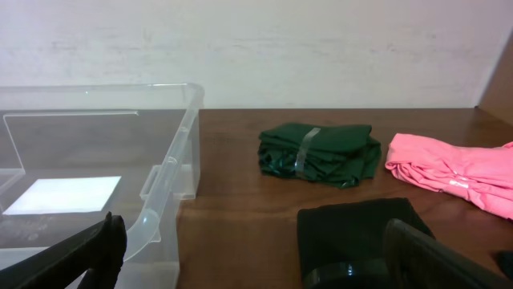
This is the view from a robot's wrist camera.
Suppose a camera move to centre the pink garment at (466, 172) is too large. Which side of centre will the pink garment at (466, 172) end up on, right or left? left
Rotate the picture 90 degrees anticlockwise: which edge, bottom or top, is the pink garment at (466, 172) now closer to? top
